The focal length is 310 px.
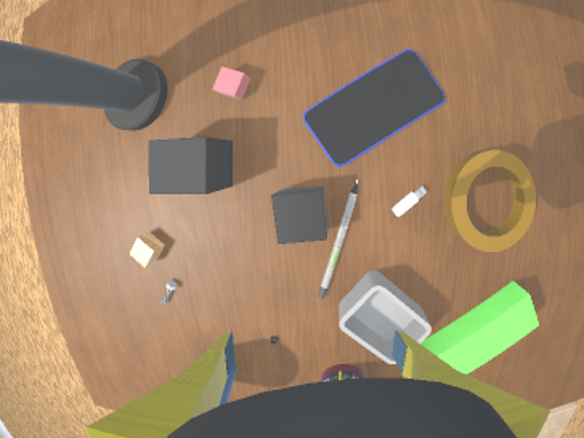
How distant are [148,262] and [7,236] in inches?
78.13

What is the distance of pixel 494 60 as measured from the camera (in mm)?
271

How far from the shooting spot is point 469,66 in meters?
0.279

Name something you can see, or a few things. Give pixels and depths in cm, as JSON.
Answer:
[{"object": "cube", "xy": [231, 82], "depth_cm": 29.4}, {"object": "block", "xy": [300, 215], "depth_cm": 29.0}, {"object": "plug", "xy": [408, 201], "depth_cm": 30.8}, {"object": "pen", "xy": [339, 241], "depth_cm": 32.9}, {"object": "phone", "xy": [374, 108], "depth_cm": 29.7}, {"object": "box", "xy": [190, 166], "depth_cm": 26.7}]

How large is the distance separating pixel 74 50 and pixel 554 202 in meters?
0.684

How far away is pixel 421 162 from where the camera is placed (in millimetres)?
309

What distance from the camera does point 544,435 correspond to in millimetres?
738

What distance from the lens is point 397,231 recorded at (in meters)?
0.326

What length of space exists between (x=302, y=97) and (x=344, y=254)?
17.7 centimetres

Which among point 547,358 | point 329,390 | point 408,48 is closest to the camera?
point 329,390

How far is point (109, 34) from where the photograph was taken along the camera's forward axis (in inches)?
12.77

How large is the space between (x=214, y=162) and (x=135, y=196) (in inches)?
5.92

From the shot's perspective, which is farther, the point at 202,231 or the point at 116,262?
the point at 116,262

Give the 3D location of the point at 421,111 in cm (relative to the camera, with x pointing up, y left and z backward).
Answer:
(11.3, -13.3, -29.1)

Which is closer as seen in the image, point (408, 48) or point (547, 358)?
point (408, 48)

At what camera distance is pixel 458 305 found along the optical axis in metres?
0.331

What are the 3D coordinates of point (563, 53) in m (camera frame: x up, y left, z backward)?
(0.219, -0.343, -0.248)

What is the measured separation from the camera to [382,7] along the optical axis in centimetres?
28.0
